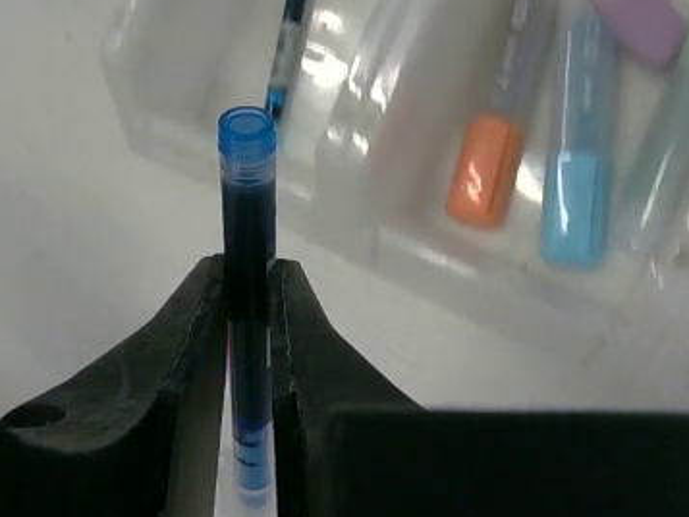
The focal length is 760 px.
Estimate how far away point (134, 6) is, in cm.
31.7
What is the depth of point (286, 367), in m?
0.091
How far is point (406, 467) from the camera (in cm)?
3.2
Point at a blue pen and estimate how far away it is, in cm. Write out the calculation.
Pixel: (578, 164)
Edge pixels: (555, 136), (613, 140)
Apparent size = sqrt((613 - 555)**2 + (140 - 136)**2) = 58 px
True size ~ 2.2 cm
Depth = focal length * true size / apparent size = 760 * 2.2 / 58 = 28.8 cm
